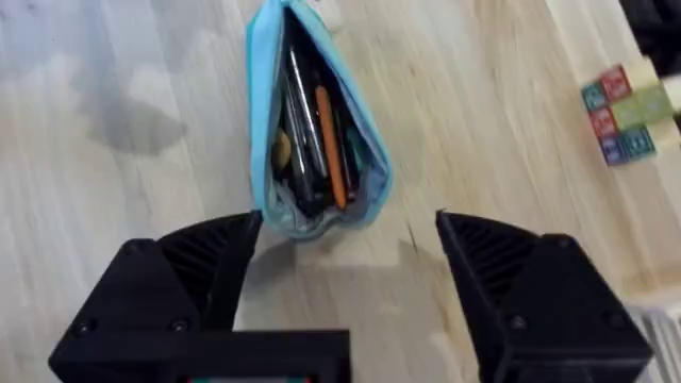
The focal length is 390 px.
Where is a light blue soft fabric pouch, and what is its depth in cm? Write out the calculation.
Location: (272, 197)
Edges: (249, 121), (372, 116)
Size in pixels = sqrt((372 - 249)^2 + (121 - 116)^2) = 123 px
Physical size: about 9.3 cm
Depth = focal length * physical size / size in pixels = 390 * 9.3 / 123 = 29.5 cm
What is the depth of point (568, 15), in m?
0.432
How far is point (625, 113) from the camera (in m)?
0.372
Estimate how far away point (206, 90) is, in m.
0.382
